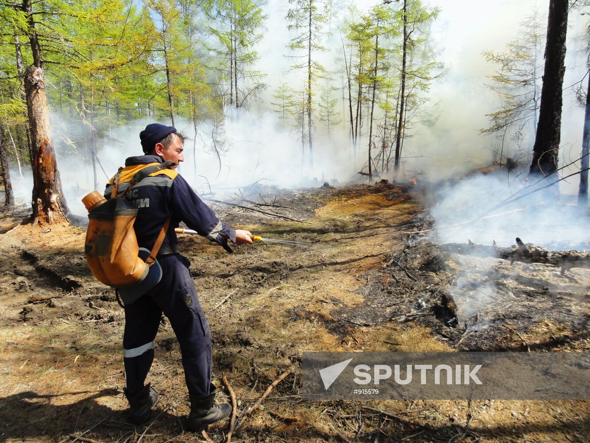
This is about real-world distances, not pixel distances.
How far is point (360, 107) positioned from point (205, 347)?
87.2 feet

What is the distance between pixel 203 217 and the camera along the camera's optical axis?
218 cm

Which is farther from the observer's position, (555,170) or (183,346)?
(555,170)

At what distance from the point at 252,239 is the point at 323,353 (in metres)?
1.50

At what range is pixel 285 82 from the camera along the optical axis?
2969 centimetres

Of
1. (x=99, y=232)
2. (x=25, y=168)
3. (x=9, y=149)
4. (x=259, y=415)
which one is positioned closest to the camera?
(x=99, y=232)

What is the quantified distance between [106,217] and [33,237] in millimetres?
8100

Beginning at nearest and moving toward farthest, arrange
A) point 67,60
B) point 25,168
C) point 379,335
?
point 379,335 → point 67,60 → point 25,168

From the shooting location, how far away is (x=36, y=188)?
836cm

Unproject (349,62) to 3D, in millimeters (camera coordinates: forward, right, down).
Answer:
(32062, 5951, -17345)

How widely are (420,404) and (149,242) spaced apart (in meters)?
2.49

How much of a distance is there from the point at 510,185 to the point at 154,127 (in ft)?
28.1

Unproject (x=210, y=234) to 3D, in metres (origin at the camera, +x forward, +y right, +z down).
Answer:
(2.21, -0.64, 0.10)

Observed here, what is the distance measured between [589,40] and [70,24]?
1664 centimetres

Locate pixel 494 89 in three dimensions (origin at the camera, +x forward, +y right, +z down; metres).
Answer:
(20.56, 13.96, -9.23)

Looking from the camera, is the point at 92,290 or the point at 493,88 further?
the point at 493,88

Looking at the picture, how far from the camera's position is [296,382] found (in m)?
2.71

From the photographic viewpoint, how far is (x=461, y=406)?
2340 mm

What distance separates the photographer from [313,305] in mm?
4098

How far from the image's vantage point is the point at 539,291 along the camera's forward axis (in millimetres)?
3645

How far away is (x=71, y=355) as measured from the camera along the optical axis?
3.12 m

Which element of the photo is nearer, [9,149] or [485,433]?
[485,433]

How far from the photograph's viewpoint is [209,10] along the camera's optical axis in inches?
808
